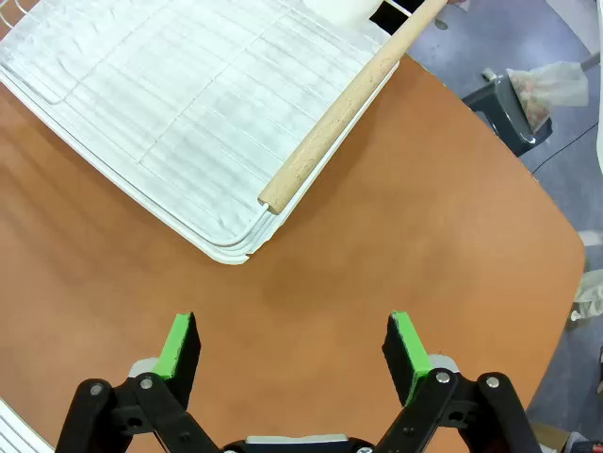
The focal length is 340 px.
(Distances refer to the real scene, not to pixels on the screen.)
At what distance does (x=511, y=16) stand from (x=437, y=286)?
181.6 centimetres

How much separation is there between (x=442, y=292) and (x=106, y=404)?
1.093 ft

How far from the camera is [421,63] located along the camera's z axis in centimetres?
110.5

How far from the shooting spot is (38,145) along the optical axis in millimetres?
273

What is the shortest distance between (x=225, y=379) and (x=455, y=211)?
0.973ft

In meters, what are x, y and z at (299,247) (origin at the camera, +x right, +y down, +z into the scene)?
(-0.002, 0.013, 0.315)

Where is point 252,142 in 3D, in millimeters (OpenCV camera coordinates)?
(-46, -86, 312)

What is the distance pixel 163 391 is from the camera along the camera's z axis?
0.09 metres

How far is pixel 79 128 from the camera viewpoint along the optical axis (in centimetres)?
28.1

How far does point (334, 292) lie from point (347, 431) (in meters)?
0.15

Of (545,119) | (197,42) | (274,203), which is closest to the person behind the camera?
(274,203)

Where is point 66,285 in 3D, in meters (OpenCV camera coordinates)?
(-0.223, 0.050, 0.268)

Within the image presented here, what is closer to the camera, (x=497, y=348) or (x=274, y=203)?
(x=274, y=203)

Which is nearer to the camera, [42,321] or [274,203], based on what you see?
[274,203]

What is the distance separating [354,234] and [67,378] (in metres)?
0.32

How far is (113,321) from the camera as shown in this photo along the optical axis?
0.898 feet

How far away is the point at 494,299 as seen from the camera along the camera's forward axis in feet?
1.16

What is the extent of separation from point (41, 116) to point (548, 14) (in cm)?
254.7

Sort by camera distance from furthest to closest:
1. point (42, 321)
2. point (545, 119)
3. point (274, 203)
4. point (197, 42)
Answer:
point (545, 119) > point (197, 42) > point (42, 321) > point (274, 203)

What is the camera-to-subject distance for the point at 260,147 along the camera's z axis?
31.3 centimetres

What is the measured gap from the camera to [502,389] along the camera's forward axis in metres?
0.09

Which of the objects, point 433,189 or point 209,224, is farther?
point 433,189

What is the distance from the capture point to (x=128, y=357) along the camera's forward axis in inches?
10.72
